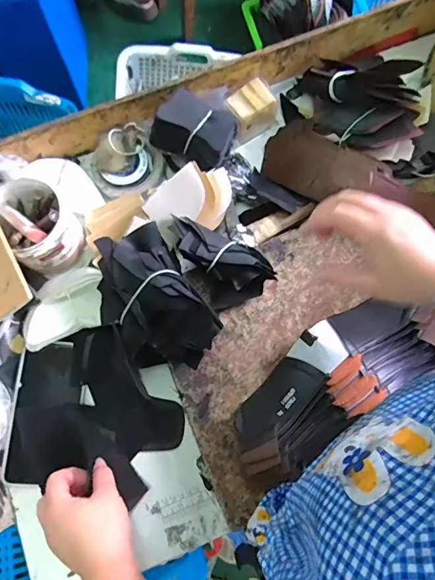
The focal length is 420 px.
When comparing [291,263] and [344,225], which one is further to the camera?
[291,263]

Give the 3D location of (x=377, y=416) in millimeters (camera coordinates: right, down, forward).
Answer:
(121, 96, 317)

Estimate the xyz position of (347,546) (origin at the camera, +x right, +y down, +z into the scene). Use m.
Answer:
(0.066, 0.130, 0.214)

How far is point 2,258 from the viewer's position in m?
0.458

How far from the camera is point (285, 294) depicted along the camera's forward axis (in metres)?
0.527

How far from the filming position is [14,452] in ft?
1.588

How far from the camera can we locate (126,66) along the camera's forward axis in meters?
1.032

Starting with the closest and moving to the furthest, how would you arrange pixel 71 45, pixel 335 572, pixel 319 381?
pixel 335 572 < pixel 319 381 < pixel 71 45

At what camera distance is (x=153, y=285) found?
455 mm

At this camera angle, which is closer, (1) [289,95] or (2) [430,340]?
(2) [430,340]

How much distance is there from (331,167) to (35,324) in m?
0.424

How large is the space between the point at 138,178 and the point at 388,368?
0.397 m

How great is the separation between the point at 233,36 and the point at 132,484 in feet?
6.313

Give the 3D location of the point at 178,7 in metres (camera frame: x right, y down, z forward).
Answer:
(-0.137, -1.004, 1.493)

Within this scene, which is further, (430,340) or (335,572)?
(430,340)

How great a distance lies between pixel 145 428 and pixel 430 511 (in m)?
0.376

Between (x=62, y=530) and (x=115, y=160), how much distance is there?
0.434 m

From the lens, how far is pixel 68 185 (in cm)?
58.4

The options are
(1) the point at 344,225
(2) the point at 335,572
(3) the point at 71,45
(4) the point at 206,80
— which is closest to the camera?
(2) the point at 335,572

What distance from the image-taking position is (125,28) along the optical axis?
165.0 centimetres

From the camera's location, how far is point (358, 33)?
1.969 ft

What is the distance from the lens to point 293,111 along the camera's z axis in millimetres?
618

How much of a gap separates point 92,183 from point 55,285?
15.6 centimetres
